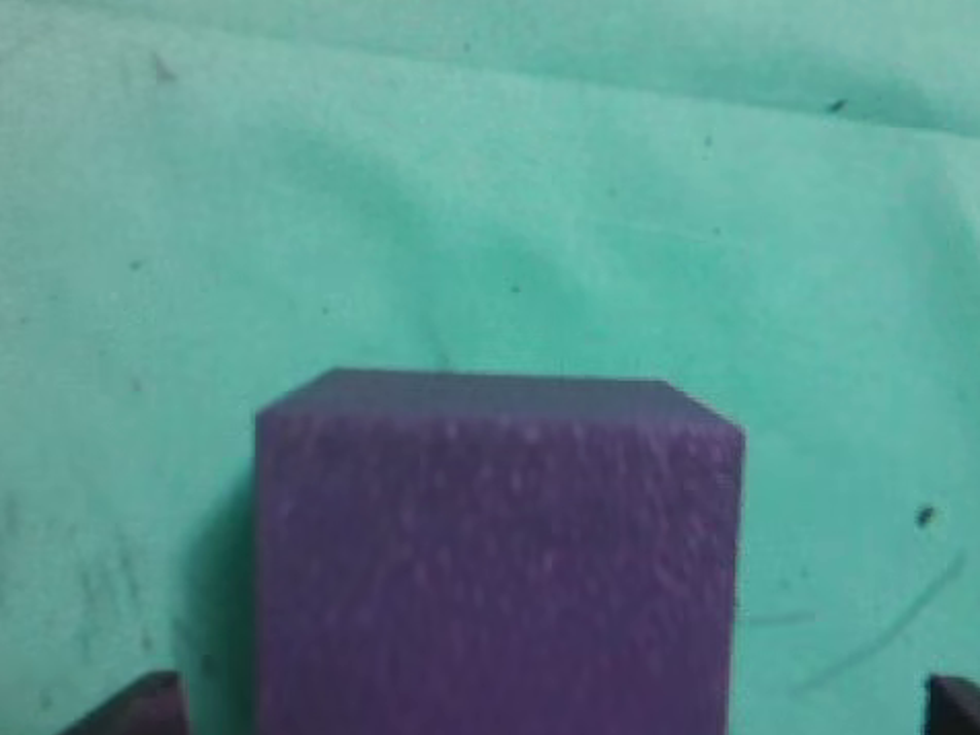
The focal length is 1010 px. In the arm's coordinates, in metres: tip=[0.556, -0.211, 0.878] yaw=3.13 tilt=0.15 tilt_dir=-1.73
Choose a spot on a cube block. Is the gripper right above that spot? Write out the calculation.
Cube block: at (497, 651)
Going straight down, the gripper lands at: (546, 664)
Error right in the picture ≈ -0.005 m
Error up in the picture ≈ 0.003 m
Picture right, in the arm's axes = (cos(yaw), sin(yaw)) = (cos(3.13), sin(3.13)) = (-1.000, 0.012)
Picture up, in the arm's axes = (-sin(yaw), cos(yaw)) = (-0.012, -1.000)
Move = error right · picture right + error up · picture up = -0.005 · (-1.000, 0.012) + 0.003 · (-0.012, -1.000) = (0.005, -0.003) m
New position = tip + move = (0.556, -0.211) + (0.005, -0.003) = (0.561, -0.214) m
Length of the move = √(0.005² + (-0.003)²) = 0.006 m
Lined up (within 0.02 m)? 0.006 < 0.02, so yes
